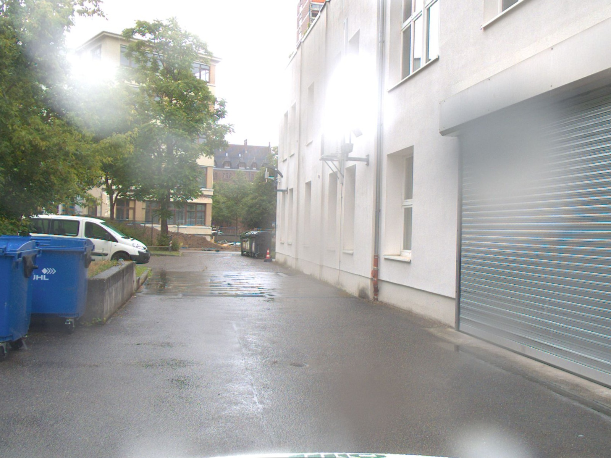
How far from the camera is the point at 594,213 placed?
713 centimetres

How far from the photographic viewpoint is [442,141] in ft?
37.3

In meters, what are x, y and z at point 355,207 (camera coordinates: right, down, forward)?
(1.43, -0.59, 17.71)

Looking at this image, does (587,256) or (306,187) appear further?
(306,187)

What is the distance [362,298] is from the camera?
50.6ft

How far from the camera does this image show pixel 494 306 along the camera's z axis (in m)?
9.35

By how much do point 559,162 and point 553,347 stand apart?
7.38ft

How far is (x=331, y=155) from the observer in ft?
57.7

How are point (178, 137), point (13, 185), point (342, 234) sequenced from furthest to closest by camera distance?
point (178, 137)
point (342, 234)
point (13, 185)

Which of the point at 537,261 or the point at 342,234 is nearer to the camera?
the point at 537,261

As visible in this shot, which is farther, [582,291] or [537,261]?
[537,261]

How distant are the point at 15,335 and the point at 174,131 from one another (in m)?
32.1

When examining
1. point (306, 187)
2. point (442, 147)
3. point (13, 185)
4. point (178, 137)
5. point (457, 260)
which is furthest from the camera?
point (178, 137)

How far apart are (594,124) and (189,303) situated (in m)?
9.20

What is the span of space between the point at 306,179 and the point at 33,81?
12.8 metres

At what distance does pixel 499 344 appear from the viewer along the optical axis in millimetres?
9159

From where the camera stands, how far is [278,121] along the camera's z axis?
30601 mm

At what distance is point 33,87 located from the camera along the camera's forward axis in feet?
40.4

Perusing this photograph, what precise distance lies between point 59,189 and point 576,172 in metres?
13.4

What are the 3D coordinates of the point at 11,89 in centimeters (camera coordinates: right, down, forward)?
(-599, -272, 1253)

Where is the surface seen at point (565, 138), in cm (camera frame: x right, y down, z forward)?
(324, -107, 768)

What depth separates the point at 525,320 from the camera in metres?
8.56

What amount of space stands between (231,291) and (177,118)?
79.1 ft
